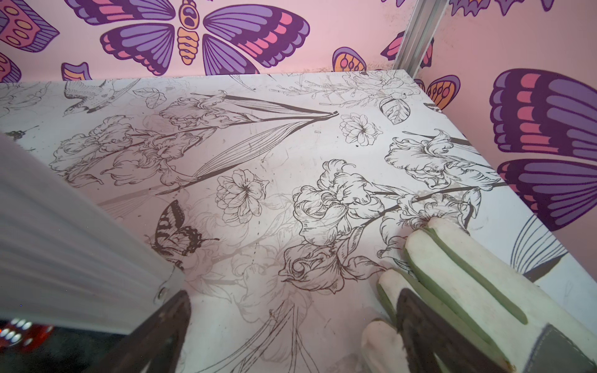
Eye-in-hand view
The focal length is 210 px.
What's the camera's distance to point (215, 210)? 20.7 centimetres
I want to know how far point (492, 23) is from the camera. 27.8 centimetres
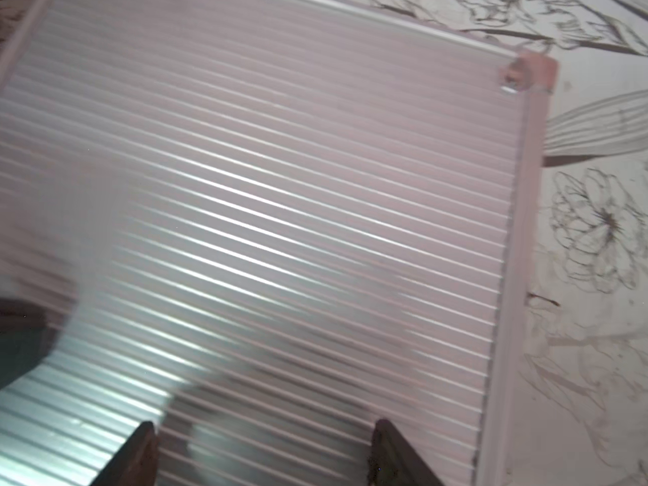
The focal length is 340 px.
What's the camera's distance to point (573, 116)? 23.1 centimetres
I want to know how far point (592, 179) is from the camera. 22.2 centimetres
